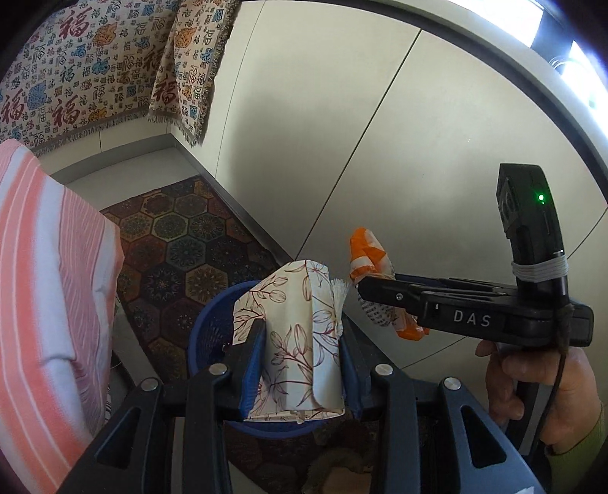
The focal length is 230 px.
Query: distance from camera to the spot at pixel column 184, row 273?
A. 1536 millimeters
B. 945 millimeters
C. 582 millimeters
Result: C
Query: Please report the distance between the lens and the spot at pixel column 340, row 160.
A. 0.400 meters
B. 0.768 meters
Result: A
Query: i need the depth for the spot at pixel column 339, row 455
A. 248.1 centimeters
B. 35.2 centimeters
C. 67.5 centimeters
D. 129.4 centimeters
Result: B
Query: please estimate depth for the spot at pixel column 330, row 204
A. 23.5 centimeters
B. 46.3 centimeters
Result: B
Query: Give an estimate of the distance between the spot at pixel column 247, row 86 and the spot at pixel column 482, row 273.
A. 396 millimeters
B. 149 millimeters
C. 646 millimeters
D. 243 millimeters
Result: C
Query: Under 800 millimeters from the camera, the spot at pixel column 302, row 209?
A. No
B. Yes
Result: B
